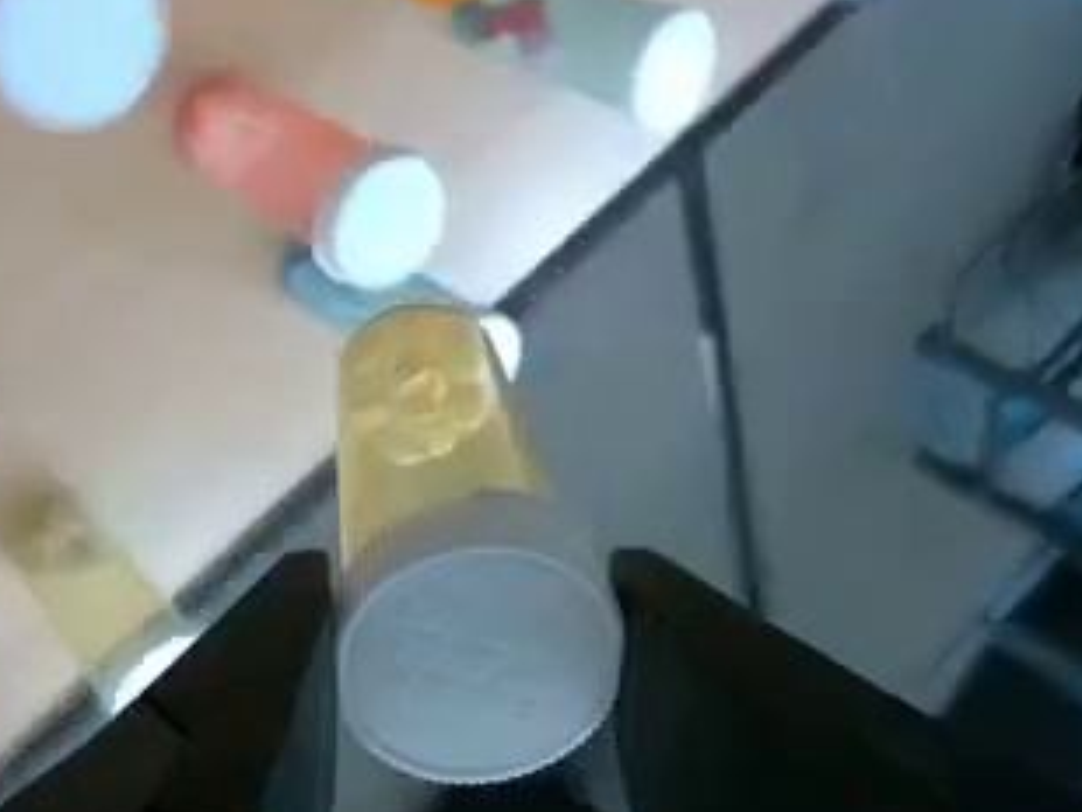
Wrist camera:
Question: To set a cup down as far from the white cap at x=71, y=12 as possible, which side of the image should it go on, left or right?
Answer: Right

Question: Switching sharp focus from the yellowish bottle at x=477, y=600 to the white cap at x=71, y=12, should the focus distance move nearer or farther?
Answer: Farther

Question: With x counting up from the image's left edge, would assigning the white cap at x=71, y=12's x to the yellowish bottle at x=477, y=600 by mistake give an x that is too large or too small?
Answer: Too small

